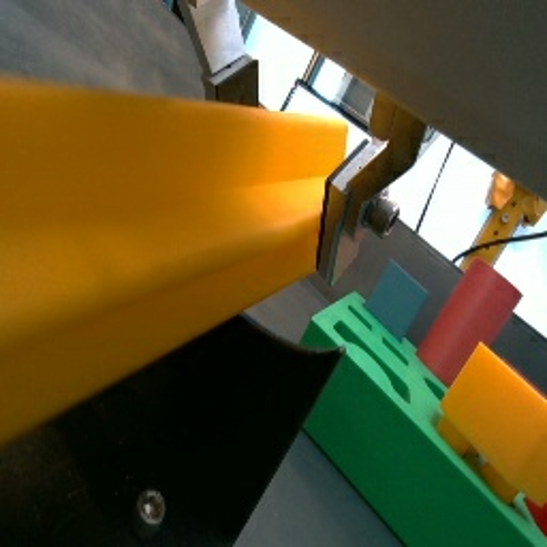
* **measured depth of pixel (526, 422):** 18.3 centimetres
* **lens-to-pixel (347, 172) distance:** 11.2 centimetres
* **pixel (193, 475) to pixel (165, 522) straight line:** 1.9 centimetres
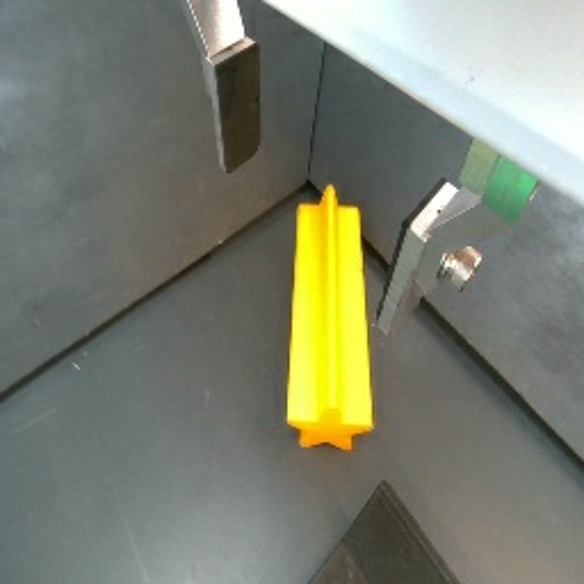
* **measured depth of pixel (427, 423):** 25.6 centimetres
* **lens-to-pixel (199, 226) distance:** 31.9 centimetres
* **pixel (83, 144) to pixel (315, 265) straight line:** 19.3 centimetres
